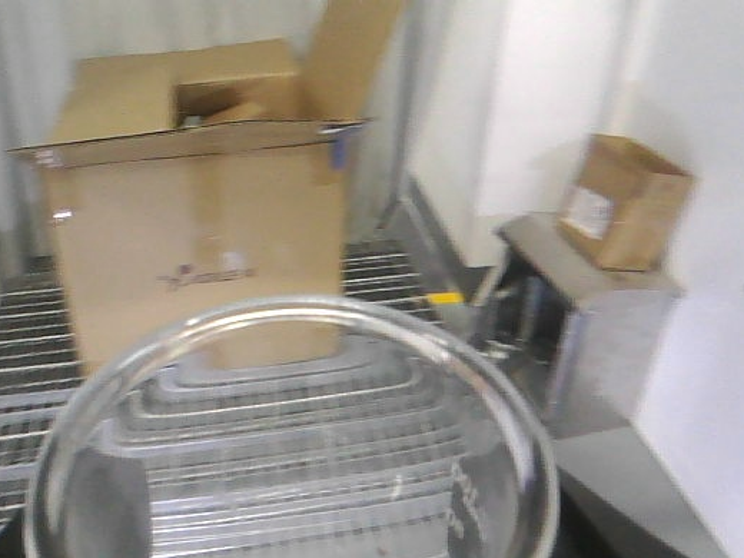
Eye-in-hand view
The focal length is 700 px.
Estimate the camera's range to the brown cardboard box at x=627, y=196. 1341 millimeters
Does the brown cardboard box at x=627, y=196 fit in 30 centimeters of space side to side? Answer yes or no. Yes
